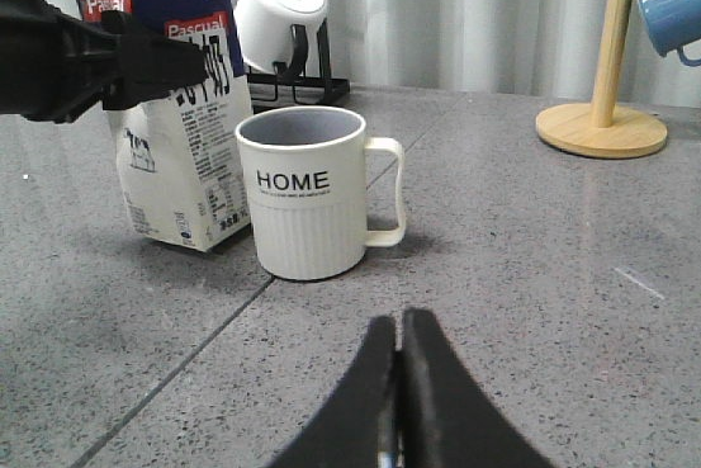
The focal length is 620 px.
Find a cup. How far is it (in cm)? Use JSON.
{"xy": [302, 154], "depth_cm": 36.6}
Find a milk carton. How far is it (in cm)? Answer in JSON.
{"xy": [175, 145], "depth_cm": 38.8}
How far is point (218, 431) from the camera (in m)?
0.30
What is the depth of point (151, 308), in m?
0.39
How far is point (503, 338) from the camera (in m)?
0.35
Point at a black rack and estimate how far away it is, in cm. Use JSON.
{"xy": [327, 88], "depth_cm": 75.0}
